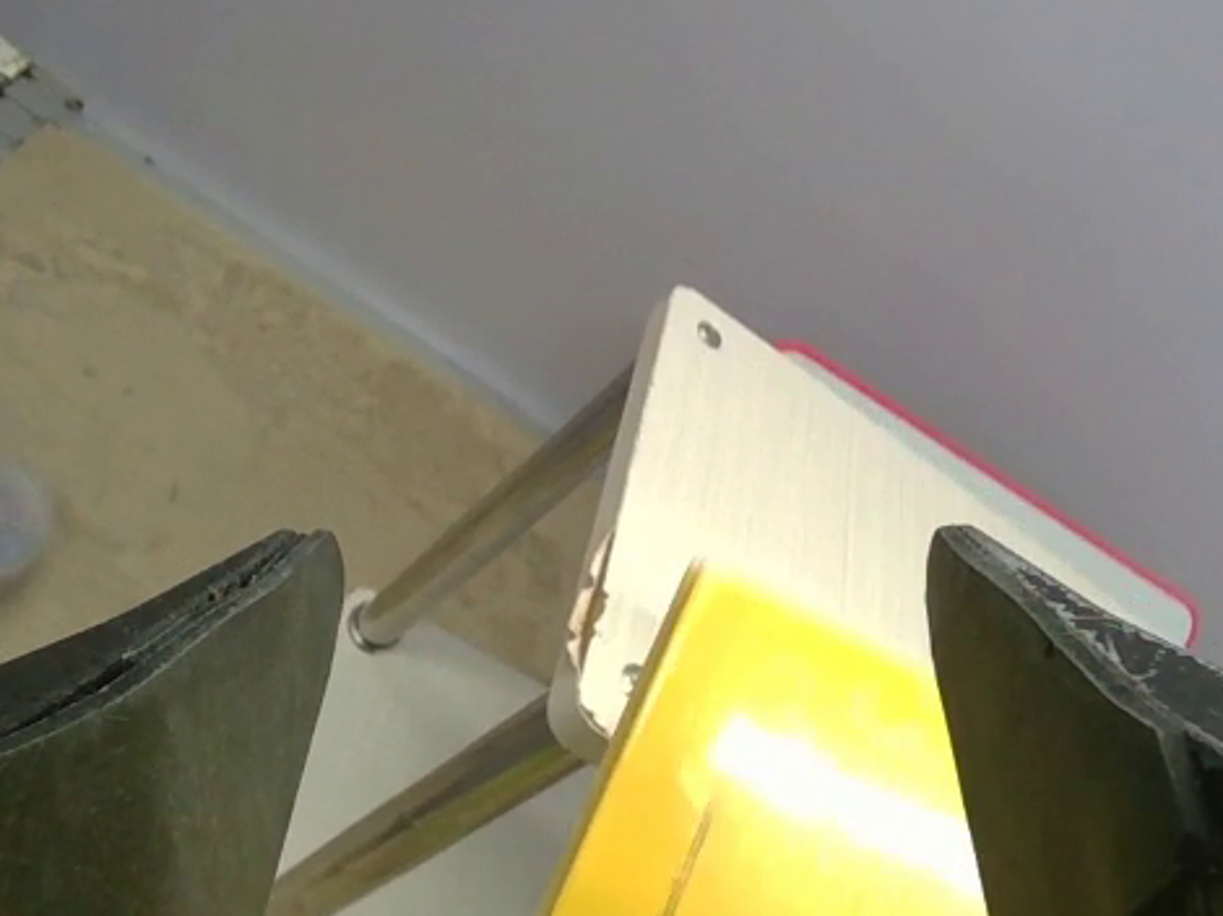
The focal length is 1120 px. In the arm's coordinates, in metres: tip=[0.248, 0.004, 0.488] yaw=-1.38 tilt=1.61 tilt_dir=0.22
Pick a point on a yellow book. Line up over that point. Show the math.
Yellow book: pixel (792, 823)
Spot straight below the gripper: below the picture
Error right in the picture ≈ 0.092 m
Error up in the picture ≈ 0.010 m
Picture right, in the arm's axes = (cos(yaw), sin(yaw)) = (cos(-1.38), sin(-1.38)) = (0.190, -0.982)
Picture up, in the arm's axes = (-sin(yaw), cos(yaw)) = (0.982, 0.190)
Move = error right * picture right + error up * picture up = 0.092 * (0.190, -0.982) + 0.010 * (0.982, 0.190) = (0.027, -0.088) m
Target = tip + move = (0.248, 0.004) + (0.027, -0.088) = (0.275, -0.084) m
Distance to move = sqrt(0.027^2 + (-0.088)^2) = 0.092 m
Lined up before moving (within 0.02 m)? 0.092 >= 0.02, so no
